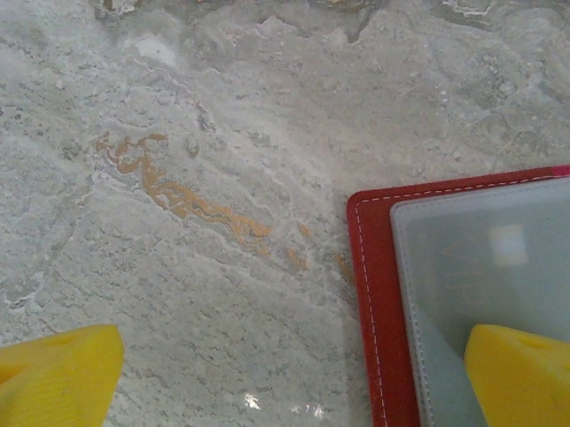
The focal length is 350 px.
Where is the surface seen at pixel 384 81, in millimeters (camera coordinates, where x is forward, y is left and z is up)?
(109, -30, 42)

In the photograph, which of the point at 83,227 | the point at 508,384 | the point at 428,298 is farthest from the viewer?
the point at 83,227

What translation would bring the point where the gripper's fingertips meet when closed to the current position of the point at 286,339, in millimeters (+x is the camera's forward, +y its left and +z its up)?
(18, 2, -5)

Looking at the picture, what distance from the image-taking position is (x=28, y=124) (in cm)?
13.1

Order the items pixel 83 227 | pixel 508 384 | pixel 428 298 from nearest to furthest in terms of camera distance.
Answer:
pixel 508 384, pixel 428 298, pixel 83 227

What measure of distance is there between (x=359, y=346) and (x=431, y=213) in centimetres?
4.6

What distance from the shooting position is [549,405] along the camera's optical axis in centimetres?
6.5

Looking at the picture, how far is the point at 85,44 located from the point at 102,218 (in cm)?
6.5

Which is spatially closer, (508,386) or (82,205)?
(508,386)

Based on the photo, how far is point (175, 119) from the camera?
0.395 feet

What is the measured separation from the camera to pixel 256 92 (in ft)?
0.38

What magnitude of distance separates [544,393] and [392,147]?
0.233 feet

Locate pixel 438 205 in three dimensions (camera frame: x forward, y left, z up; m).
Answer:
(0.104, -0.045, 0.003)

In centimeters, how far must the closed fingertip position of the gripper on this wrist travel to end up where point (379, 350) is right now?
2.9

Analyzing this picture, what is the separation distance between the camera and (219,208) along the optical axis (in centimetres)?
11.6

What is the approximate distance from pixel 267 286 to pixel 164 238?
39 millimetres

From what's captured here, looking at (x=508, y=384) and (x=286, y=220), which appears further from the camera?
(x=286, y=220)

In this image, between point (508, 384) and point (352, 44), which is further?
point (352, 44)

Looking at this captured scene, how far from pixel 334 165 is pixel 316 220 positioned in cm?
1.8

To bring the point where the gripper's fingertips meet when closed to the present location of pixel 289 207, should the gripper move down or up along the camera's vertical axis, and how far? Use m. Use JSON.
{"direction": "up", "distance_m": 0.037}

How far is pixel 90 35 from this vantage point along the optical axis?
0.13 meters

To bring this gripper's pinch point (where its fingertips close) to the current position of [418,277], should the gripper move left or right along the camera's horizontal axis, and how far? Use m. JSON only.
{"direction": "right", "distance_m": 0.037}

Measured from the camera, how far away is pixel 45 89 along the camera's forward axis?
0.13 metres

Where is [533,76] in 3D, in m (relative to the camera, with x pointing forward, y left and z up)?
(0.102, -0.072, 0.041)

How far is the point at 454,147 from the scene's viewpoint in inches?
4.11

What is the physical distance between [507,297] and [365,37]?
0.292 feet

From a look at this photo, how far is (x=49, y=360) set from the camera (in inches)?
2.74
